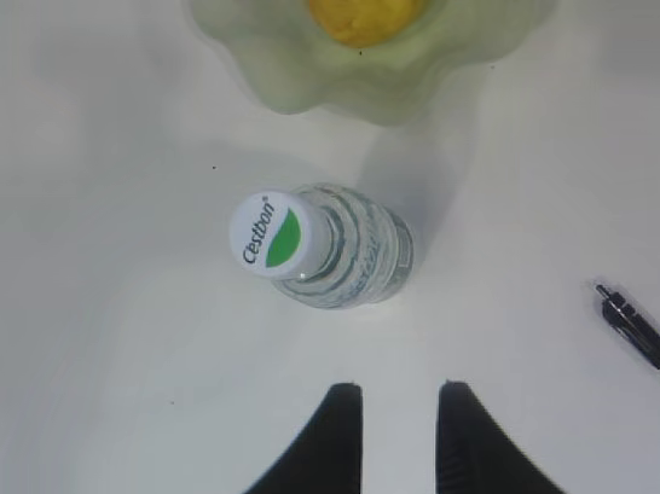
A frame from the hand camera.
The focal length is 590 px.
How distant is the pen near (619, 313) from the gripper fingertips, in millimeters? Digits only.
262
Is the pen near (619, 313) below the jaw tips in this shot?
no
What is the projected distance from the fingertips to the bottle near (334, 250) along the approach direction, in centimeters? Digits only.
11.2
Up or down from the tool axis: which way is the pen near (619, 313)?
down
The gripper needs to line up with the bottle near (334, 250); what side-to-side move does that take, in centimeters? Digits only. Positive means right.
-2.3
